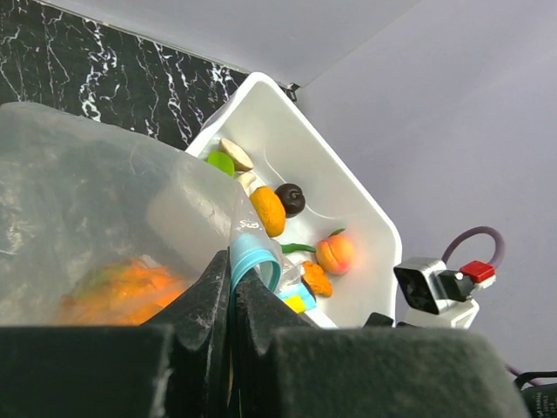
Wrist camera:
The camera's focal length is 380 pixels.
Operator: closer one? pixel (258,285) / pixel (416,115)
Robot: pixel (258,285)
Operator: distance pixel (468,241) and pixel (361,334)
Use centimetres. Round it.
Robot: about 80 cm
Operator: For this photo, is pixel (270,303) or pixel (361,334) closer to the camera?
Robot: pixel (361,334)
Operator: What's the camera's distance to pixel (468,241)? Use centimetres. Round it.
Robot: about 75 cm
